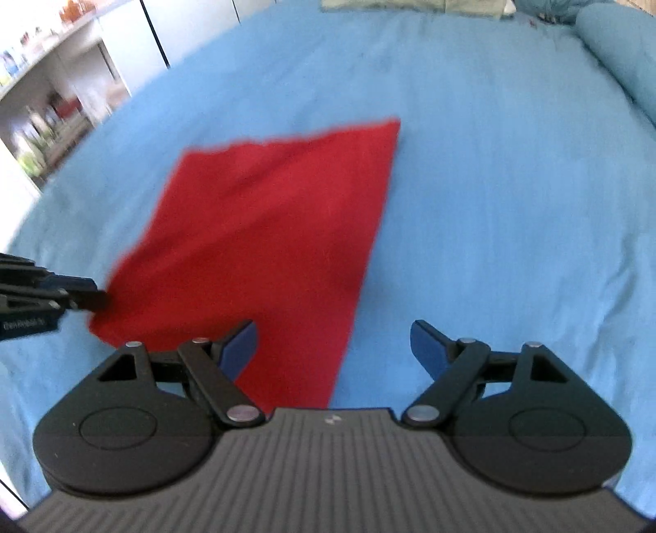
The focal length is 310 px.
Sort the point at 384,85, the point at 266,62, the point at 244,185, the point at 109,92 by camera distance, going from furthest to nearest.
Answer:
the point at 109,92 > the point at 266,62 > the point at 384,85 > the point at 244,185

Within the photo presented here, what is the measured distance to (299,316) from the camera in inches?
8.29

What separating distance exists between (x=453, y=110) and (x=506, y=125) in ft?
0.23

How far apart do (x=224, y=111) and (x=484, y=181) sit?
39.1 cm

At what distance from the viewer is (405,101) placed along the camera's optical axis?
1.204 feet

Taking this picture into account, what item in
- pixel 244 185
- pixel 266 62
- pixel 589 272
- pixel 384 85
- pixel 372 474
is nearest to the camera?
pixel 372 474

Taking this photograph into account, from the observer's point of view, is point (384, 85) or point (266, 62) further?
point (266, 62)

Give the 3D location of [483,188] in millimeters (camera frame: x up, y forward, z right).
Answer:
(65, 260, 141)

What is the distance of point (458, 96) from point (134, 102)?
694 millimetres

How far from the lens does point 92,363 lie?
214 mm

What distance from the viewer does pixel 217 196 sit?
0.29 metres

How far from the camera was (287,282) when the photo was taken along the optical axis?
211 millimetres

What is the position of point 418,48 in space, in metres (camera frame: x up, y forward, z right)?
(0.423, 0.494, 0.170)

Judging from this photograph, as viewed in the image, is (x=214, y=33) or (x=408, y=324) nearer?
(x=408, y=324)

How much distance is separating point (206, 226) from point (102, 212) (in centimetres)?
23.5

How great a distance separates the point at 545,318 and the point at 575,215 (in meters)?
0.12

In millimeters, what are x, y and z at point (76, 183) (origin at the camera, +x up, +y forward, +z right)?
(136, 400, -473)

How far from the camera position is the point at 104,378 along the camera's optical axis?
0.06 m

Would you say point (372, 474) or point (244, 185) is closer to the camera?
point (372, 474)

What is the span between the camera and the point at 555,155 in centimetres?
27.3

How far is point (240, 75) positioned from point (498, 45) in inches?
22.24

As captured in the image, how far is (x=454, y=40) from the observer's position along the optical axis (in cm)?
51.4

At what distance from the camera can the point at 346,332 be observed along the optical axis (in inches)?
7.99
